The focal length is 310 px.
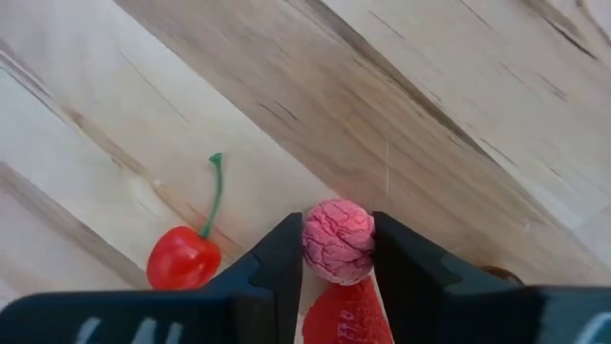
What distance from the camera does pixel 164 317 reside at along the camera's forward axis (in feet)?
0.117

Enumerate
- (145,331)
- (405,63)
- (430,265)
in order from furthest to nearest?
(405,63)
(430,265)
(145,331)

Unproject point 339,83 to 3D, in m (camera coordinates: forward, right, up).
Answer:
(0.099, 0.009, 0.029)

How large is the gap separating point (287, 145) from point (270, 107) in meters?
0.014

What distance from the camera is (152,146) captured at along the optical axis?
0.380ft

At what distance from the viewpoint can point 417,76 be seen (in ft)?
0.312

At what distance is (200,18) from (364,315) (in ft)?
0.359

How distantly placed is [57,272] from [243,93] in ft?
0.420

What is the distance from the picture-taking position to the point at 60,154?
0.403 feet

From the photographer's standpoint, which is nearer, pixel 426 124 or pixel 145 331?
pixel 145 331

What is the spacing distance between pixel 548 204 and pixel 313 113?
8.3 cm

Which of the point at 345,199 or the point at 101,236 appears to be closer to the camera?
the point at 345,199

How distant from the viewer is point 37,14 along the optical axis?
0.353ft

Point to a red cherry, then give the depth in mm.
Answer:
(183, 257), 108 mm

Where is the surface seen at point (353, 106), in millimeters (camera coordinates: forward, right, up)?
(101, 14, 22)

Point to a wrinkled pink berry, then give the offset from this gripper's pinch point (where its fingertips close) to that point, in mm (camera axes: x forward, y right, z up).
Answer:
[339, 242], offset (-14, -2, -3)

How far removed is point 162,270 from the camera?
10.7 centimetres

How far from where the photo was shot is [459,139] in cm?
9.9

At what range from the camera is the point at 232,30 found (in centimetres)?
9.9
